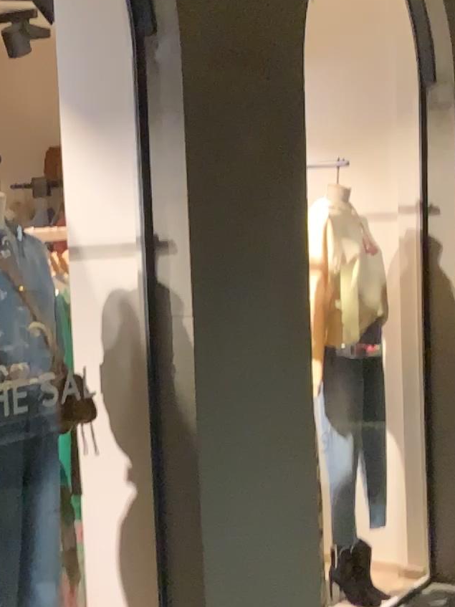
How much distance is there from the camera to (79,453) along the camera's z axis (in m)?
3.20

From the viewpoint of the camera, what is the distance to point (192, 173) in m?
3.14

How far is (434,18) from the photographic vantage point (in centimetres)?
454

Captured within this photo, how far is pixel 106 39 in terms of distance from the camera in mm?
3124

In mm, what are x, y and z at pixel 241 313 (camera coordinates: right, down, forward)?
(36, 29, 3195)

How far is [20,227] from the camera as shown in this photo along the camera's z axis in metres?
3.00

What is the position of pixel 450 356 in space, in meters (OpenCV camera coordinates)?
(0.91, 0.22, 4.80)

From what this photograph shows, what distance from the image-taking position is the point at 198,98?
10.3ft

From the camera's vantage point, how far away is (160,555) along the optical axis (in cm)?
319

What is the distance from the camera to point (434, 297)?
15.8 feet

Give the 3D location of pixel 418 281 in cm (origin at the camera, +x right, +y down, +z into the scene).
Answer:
(79, -9, 483)

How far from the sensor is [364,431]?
15.9 feet
